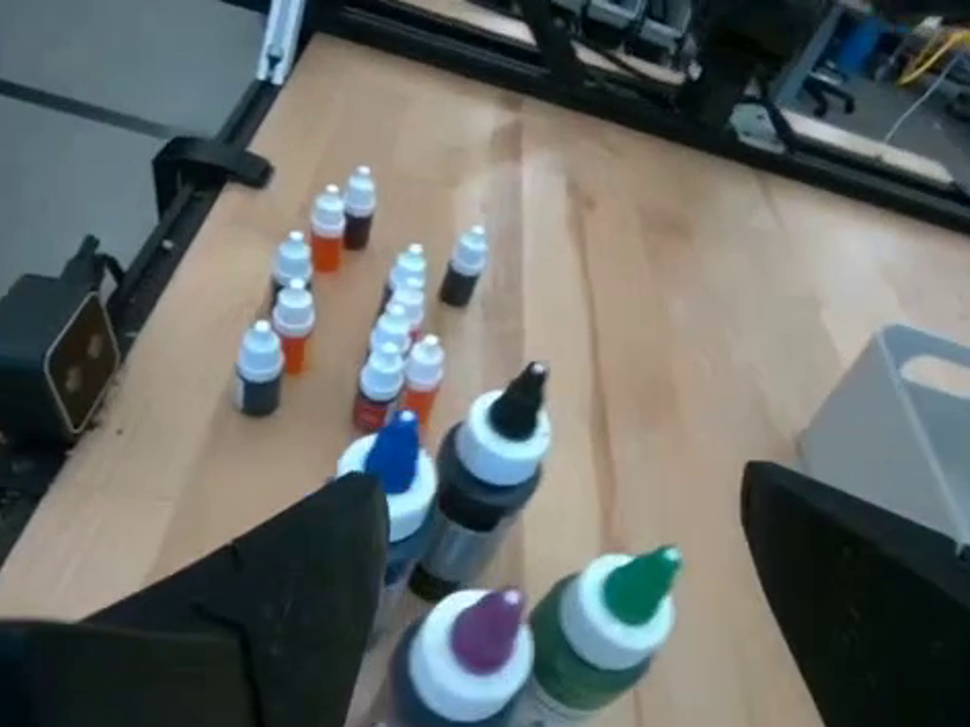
### Which way do we move the purple-tipped bottle at pixel (463, 658) to line it up with the gripper, right or left in the photo?
right

### So the gripper's too far from the purple-tipped bottle at pixel (463, 658) — which way should it move in the image, up or down?
down

### Is the gripper to the right or left of the green-tipped bottle at pixel (605, 617) in the image?
left

